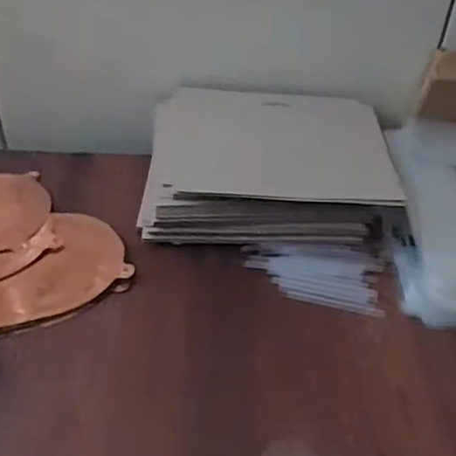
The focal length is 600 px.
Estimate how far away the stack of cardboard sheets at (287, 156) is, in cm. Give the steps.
Opposite edges: (142, 196), (404, 196)
Physical size ≈ 24.9 cm
Apparent size = 404 − 142 = 262 px
Distance from the camera = focal length × physical size ÷ apparent size = 600 × 24.9 ÷ 262 = 57.0 cm
